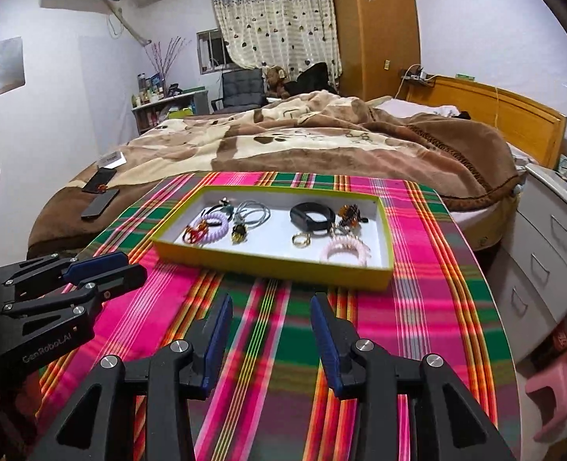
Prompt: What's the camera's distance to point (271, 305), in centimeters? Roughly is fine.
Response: 23 cm

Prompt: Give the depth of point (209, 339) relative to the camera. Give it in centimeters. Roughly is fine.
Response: 8 cm

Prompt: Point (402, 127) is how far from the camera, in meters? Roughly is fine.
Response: 0.90 m

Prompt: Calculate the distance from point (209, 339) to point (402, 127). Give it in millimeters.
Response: 1105 mm

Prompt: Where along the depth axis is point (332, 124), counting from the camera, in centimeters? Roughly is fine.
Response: 105 cm

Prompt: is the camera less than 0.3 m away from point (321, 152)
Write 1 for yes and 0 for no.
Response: 0

